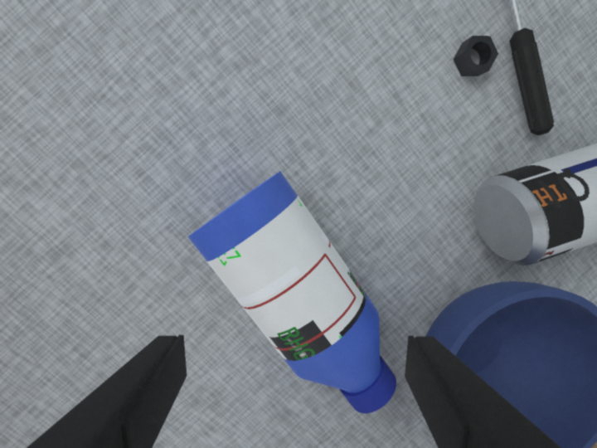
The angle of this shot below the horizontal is 80°.
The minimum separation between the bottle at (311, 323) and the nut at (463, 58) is 13 centimetres.
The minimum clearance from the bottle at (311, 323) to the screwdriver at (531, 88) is 15 centimetres.
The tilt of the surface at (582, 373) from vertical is 13°.
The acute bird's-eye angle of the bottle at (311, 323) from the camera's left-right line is 55°.
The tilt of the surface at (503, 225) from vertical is 0°.
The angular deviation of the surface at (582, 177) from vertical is 52°.
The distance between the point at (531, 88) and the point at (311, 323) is 19 centimetres.
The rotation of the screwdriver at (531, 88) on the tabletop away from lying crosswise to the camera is 70°.
